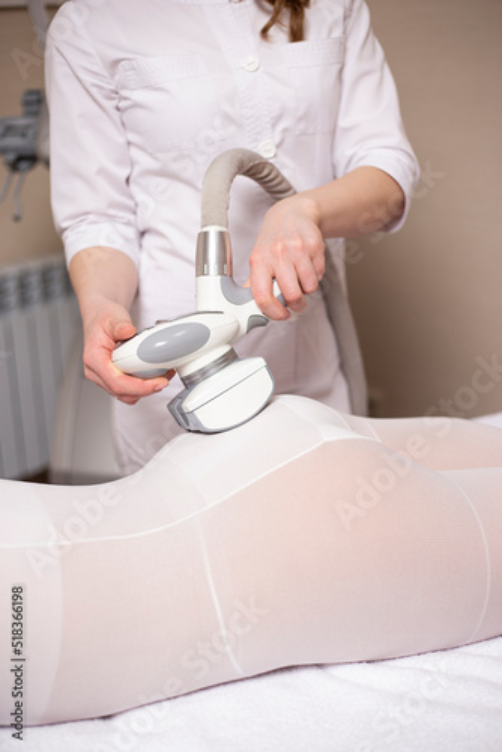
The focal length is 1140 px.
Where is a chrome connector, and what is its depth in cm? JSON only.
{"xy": [214, 253], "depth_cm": 124.8}
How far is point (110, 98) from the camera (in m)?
1.560
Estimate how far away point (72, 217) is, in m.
1.583
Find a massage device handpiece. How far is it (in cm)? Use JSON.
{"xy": [212, 318], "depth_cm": 121.9}
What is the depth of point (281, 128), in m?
1.544
